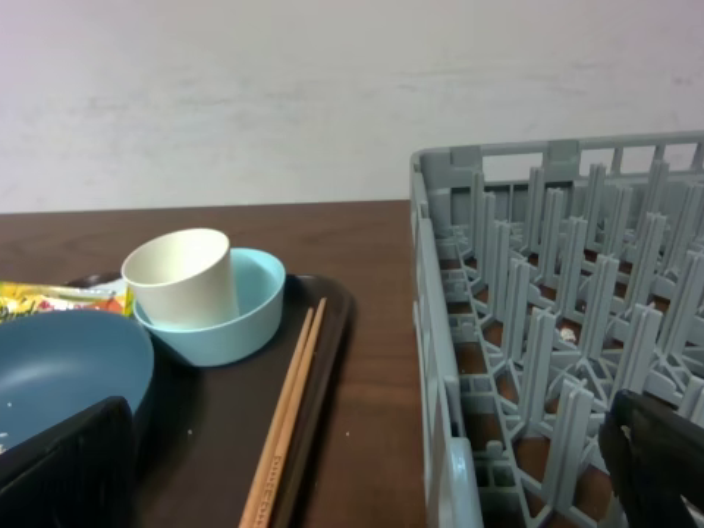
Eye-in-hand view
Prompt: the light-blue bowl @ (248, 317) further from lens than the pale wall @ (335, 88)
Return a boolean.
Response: false

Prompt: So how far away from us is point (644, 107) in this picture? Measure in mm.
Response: 528 mm

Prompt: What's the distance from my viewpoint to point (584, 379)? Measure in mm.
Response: 305 mm

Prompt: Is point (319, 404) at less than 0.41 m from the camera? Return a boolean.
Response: true

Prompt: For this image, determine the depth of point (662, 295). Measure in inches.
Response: 14.8 in

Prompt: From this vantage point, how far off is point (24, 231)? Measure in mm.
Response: 643 mm

